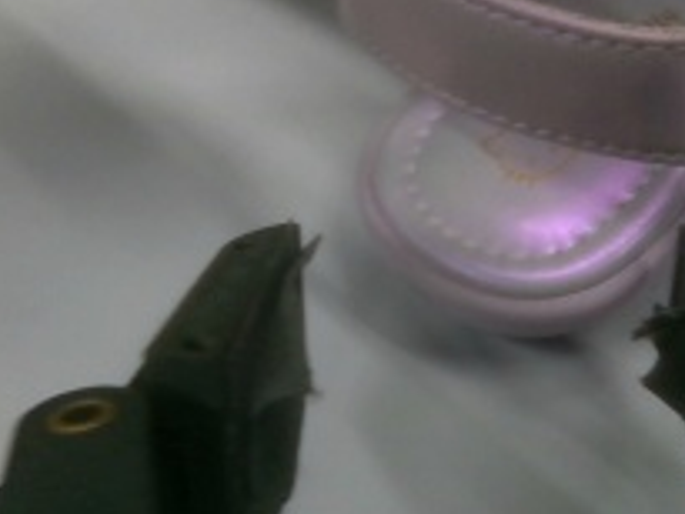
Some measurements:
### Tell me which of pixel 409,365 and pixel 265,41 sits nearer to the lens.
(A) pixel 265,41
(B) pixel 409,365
B

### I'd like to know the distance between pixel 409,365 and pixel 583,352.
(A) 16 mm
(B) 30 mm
B

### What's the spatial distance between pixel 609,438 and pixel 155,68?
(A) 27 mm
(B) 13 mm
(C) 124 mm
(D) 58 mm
C

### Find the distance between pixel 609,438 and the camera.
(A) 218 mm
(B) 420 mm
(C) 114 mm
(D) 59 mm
C

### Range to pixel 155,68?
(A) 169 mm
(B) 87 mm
A

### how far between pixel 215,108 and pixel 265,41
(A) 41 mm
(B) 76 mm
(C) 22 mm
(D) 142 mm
C

